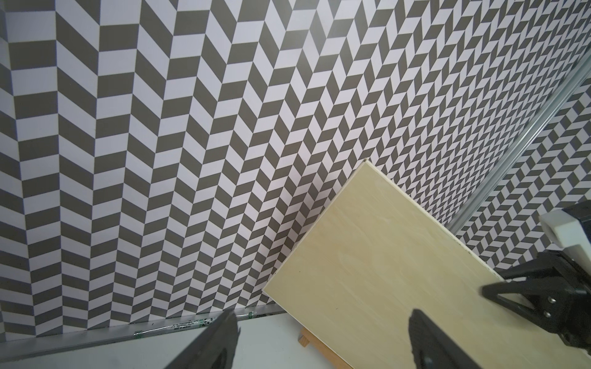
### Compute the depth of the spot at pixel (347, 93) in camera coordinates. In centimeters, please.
31.2 cm or so.

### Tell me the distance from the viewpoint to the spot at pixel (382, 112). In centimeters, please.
Estimated at 36.0 cm.

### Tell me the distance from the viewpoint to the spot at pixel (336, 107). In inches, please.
Maybe 12.5 in.

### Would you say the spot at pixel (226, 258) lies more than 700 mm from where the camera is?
no

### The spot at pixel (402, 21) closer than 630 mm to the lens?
yes

